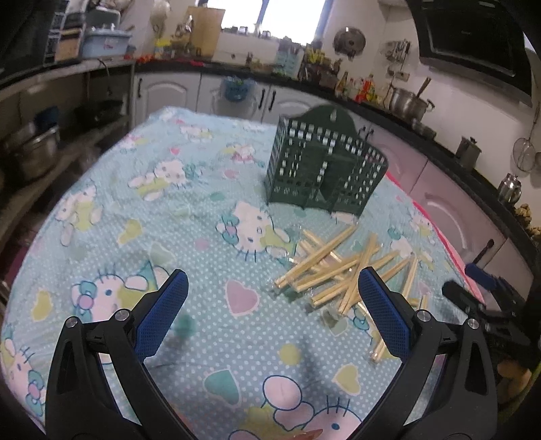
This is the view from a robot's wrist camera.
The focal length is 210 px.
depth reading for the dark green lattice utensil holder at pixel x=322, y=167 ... 0.285 m
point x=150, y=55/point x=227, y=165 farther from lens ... Point x=150, y=55
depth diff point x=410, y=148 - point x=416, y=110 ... -0.196 m
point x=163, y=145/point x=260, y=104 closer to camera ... Point x=163, y=145
